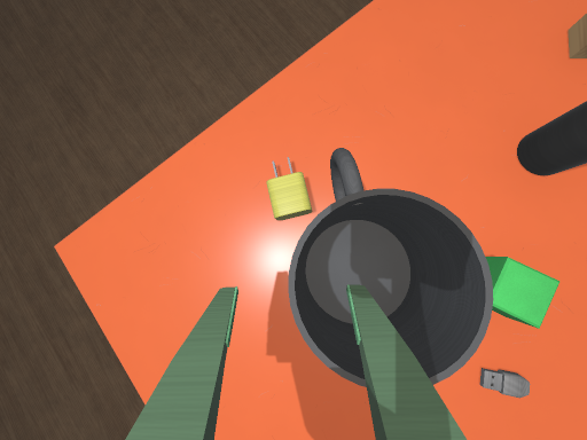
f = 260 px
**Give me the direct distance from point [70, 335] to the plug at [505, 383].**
The vector from point [70, 335] to the plug at [505, 383] has a length of 46.0 inches.

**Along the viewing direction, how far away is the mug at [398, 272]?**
The estimated depth of the mug at [398, 272] from the camera is 8.1 inches.

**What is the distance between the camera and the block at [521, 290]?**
Seen from the camera, the block at [521, 290] lies at a depth of 6.7 inches.

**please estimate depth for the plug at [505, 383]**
Relative to the camera, the plug at [505, 383] sits at a depth of 7.3 inches.

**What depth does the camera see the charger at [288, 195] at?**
The charger at [288, 195] lies at roughly 7.9 inches from the camera.

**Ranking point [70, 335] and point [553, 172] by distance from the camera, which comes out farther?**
Of the two, point [70, 335] and point [553, 172], the farther is point [70, 335].

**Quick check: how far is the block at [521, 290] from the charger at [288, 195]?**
The segment joining the block at [521, 290] and the charger at [288, 195] has a length of 6.5 inches.

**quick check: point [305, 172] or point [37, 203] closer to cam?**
Looking at point [305, 172] and point [37, 203], what sits nearer the lens is point [305, 172].

